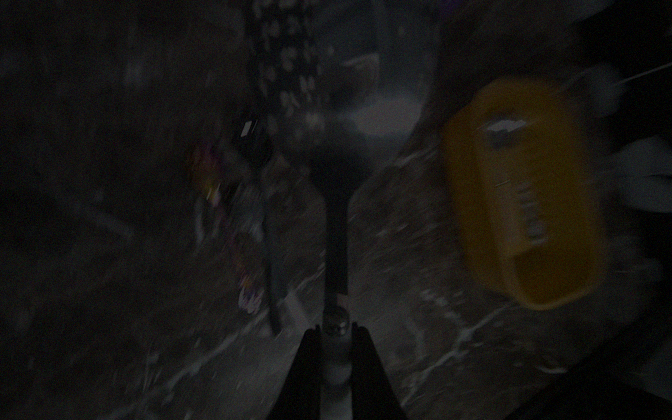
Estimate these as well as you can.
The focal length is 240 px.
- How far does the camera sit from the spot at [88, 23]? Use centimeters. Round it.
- approximately 22 cm
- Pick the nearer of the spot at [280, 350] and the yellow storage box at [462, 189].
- the spot at [280, 350]
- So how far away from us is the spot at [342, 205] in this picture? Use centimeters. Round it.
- approximately 9 cm
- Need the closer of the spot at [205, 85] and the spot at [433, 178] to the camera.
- the spot at [205, 85]
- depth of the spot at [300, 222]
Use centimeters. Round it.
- approximately 26 cm
